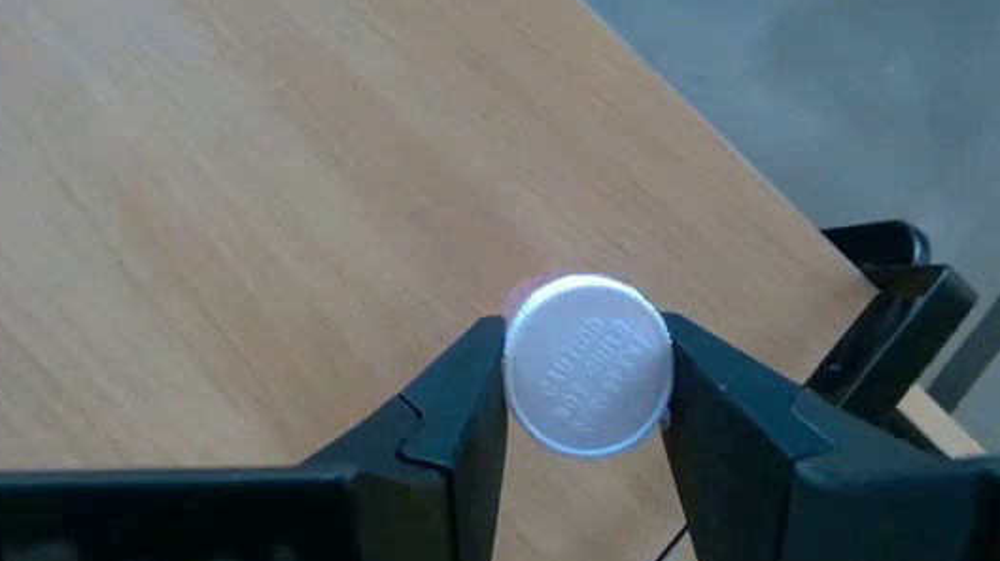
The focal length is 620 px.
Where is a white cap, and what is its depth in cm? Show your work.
Location: (588, 340)
Edges: (587, 274), (587, 456)
Size in pixels = 456 - 274 = 182 px
Actual size ≈ 2.7 cm
Depth = focal length × actual size / size in pixels = 620 × 2.7 / 182 = 9.2 cm
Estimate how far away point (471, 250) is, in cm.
16.9
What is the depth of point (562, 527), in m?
0.163
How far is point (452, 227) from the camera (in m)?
0.169
